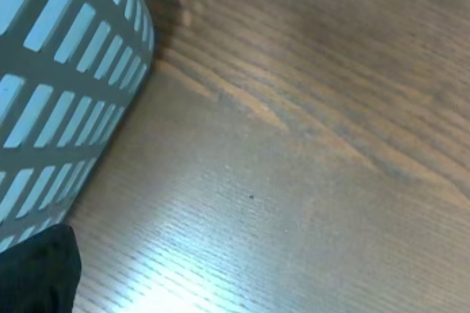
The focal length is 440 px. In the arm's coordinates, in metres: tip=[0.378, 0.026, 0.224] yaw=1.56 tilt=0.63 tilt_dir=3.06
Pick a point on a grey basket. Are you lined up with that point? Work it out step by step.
Grey basket: pixel (0, 27)
Spot straight below the gripper: (265, 197)
Gap right in the image ≈ -0.080 m
Gap up in the image ≈ 0.057 m
Image right, in the arm's axes = (cos(yaw), sin(yaw)) = (cos(1.56), sin(1.56)) = (0.011, 1.000)
Image up, in the arm's axes = (-sin(yaw), cos(yaw)) = (-1.000, 0.011)
Move = gap right × image right + gap up × image up = -0.080 × (0.011, 1.000) + 0.057 × (-1.000, 0.011) = (-0.058, -0.079) m
Target = tip + move = (0.378, 0.026) + (-0.058, -0.079) = (0.320, -0.053) m
Length of the move = √((-0.058)² + (-0.079)²) = 0.098 m
Lined up (within 0.02 m)? 0.098 ≥ 0.02, so no
